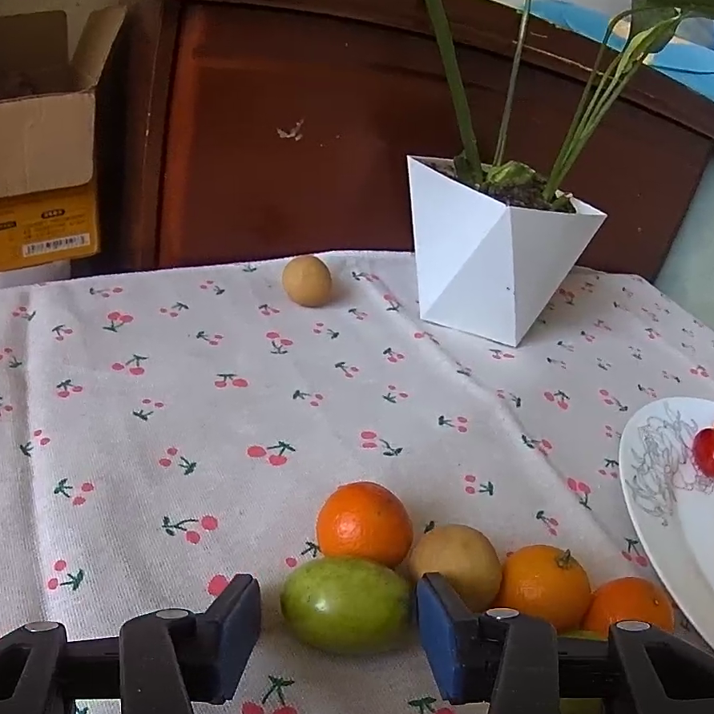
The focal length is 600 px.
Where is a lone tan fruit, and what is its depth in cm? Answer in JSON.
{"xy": [308, 282], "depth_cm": 30.2}
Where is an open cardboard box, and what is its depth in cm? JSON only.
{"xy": [15, 155], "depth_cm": 32.7}
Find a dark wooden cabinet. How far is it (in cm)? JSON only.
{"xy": [304, 131], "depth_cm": 28.7}
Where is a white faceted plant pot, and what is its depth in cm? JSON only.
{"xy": [496, 268], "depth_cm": 28.6}
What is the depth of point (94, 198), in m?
0.39
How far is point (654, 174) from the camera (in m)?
0.40
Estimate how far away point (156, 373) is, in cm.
24.1
